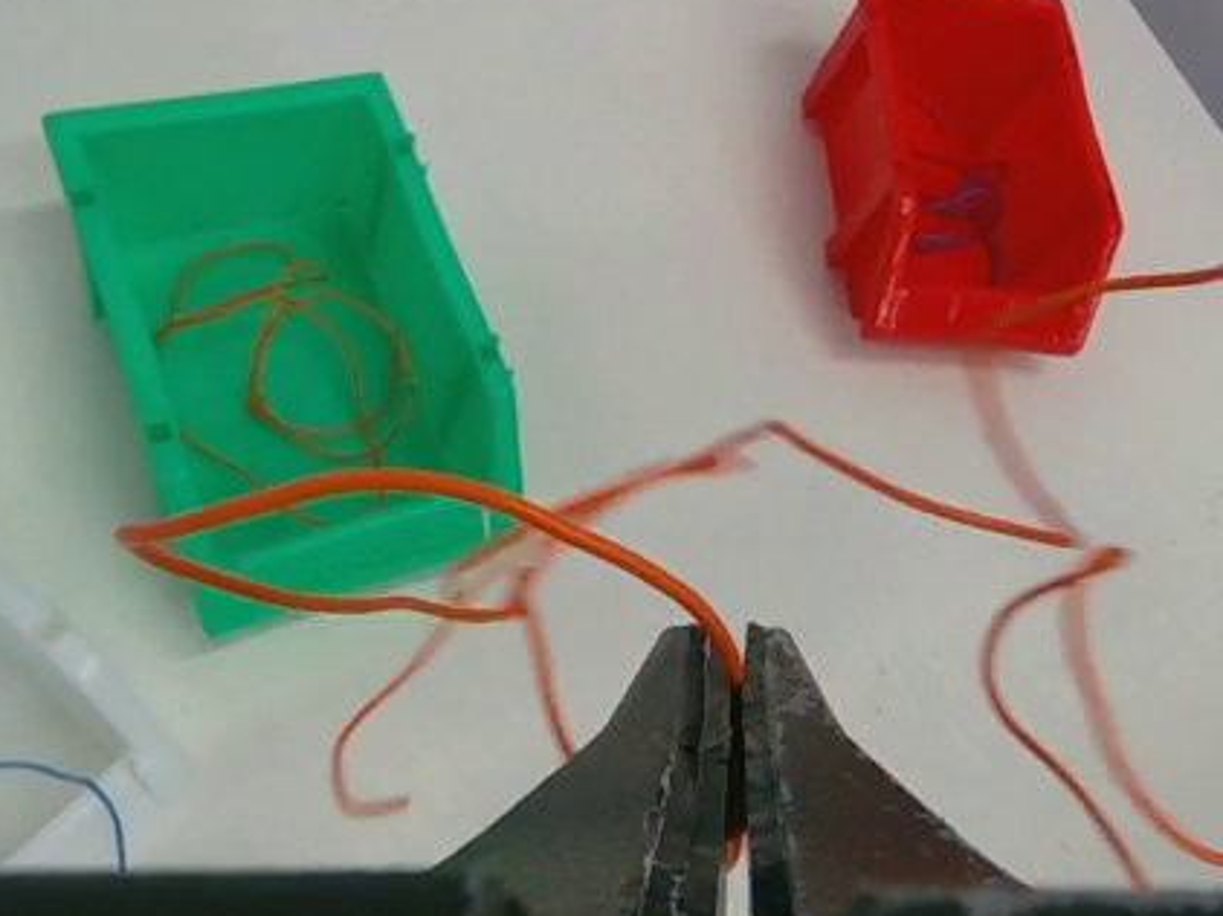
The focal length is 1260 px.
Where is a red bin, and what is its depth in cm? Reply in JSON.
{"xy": [946, 97], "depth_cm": 67.6}
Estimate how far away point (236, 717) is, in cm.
45.1
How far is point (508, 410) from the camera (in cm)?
45.1
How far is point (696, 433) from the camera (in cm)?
56.1
